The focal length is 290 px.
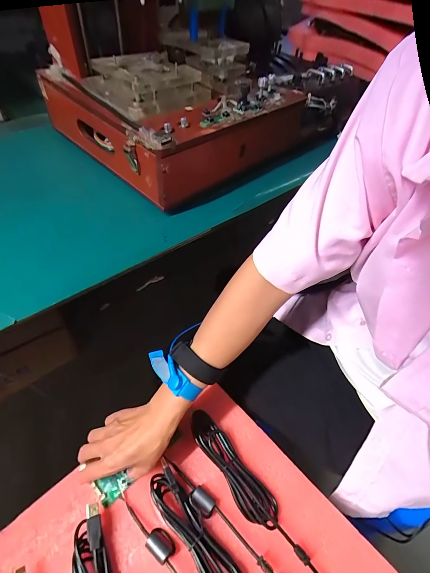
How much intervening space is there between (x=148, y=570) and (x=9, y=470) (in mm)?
744

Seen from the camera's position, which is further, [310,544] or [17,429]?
[17,429]

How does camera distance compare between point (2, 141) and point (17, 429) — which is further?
point (17, 429)

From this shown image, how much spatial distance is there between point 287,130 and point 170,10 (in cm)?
23.8

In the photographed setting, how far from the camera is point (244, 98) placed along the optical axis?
1.071ft

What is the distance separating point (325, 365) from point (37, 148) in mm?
504

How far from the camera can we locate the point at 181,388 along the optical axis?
0.323 m

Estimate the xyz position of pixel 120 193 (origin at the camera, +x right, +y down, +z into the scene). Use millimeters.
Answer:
(-120, -119, 366)

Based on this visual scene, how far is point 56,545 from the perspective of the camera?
1.097ft

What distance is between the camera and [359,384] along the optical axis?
0.368 m

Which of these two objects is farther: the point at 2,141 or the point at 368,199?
the point at 2,141

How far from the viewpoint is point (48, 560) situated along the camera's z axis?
326 mm

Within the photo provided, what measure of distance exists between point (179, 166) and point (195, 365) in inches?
8.56

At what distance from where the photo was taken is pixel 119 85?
1.081 feet

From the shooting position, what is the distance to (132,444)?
32.7cm

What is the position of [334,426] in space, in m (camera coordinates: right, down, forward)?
(0.165, 0.193, 0.396)

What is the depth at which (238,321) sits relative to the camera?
323 mm

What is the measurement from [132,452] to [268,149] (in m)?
0.419

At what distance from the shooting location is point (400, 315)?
23.7cm

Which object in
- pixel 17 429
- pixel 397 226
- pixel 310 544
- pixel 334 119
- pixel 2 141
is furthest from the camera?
pixel 17 429

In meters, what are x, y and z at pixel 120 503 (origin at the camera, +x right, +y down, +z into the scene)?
(-0.118, 0.273, 0.362)

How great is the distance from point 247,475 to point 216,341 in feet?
0.645

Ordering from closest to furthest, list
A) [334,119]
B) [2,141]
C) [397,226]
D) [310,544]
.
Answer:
[397,226] < [310,544] < [2,141] < [334,119]
